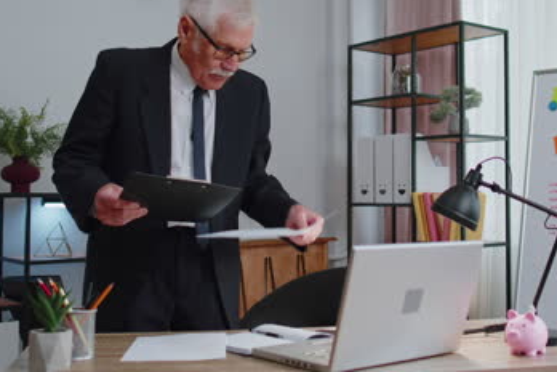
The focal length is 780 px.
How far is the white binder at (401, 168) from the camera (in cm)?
403.5
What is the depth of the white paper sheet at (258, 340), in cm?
163.3
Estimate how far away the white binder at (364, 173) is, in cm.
424.2
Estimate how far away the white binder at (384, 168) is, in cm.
412.1
